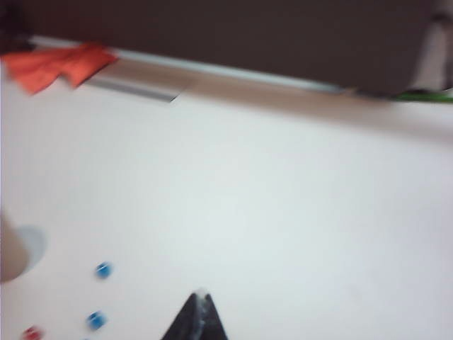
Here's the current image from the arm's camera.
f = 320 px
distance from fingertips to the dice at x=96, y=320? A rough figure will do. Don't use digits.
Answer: thirty centimetres
